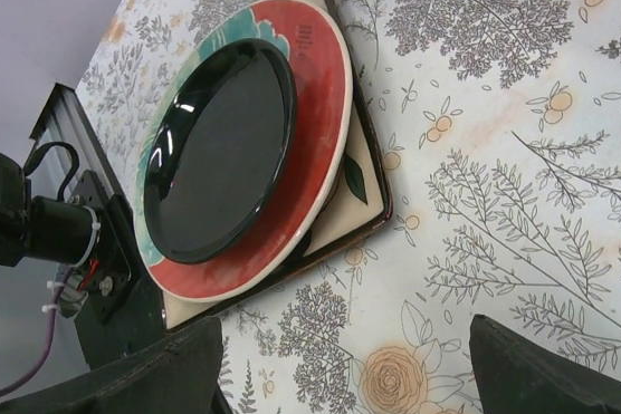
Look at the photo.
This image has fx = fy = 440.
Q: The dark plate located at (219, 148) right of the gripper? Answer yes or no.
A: no
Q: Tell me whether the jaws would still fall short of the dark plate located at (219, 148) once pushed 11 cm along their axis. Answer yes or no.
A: yes
